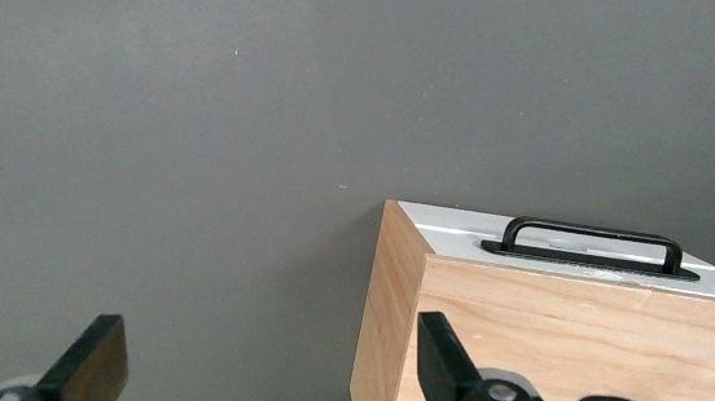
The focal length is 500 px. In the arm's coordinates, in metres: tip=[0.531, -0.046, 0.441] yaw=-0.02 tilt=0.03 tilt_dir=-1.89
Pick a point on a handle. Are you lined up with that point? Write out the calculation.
Handle: pixel (521, 223)
Where the gripper would land: (299, 165)
Gap right in the picture: about 0.203 m
Gap up in the picture: about -0.035 m
Picture right, in the arm's axes = (cos(yaw), sin(yaw)) = (cos(-0.02), sin(-0.02)) = (1.000, -0.020)
Picture up, in the arm's axes = (-sin(yaw), cos(yaw)) = (0.020, 1.000)
Move = gap right * picture right + gap up * picture up = 0.203 * (1.000, -0.020) + (-0.035) * (0.020, 1.000) = (0.202, -0.039) m
Goal = tip + move = (0.531, -0.046) + (0.202, -0.039) = (0.733, -0.085) m
Length of the move = sqrt(0.202^2 + (-0.039)^2) = 0.206 m
Lined up (within 0.02 m)? 0.206 >= 0.02, so no
